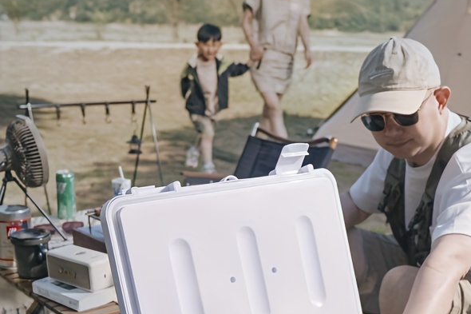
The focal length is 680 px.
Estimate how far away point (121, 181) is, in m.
2.850
